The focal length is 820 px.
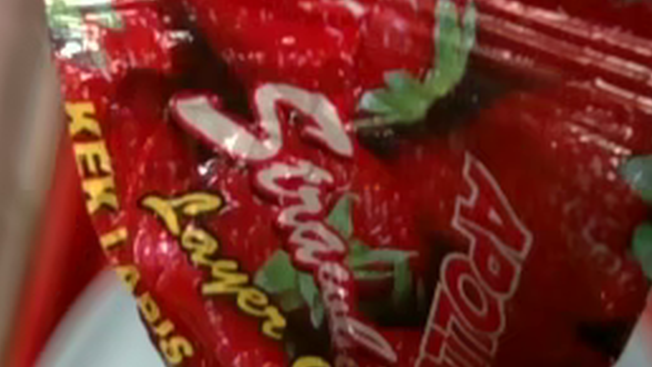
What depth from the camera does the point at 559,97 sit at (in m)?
0.080

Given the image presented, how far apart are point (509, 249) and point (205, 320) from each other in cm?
3.1

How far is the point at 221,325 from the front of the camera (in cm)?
8.2

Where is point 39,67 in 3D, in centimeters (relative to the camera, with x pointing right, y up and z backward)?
(-7.3, 2.9, -21.2)

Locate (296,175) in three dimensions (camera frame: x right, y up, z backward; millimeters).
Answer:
(-3, 1, -80)

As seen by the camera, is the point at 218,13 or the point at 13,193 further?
the point at 13,193

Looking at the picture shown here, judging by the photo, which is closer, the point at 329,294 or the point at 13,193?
the point at 329,294

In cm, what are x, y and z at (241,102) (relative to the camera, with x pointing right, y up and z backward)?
(-0.8, 0.8, -8.0)

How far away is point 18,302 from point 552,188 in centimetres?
16.4

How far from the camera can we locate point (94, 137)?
8.3 centimetres

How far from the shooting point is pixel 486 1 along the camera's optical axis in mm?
79

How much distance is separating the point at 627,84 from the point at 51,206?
0.162 meters

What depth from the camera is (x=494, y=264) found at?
0.081 metres

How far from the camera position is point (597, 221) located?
0.270 feet

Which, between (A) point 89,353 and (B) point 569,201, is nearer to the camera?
(B) point 569,201

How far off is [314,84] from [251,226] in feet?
0.049

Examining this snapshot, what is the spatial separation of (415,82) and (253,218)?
20mm

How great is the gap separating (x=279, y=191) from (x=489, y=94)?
0.072 ft

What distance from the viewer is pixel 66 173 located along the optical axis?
20.8 cm

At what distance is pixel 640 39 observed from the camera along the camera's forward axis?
8.0 centimetres

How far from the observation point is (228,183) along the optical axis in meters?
0.080
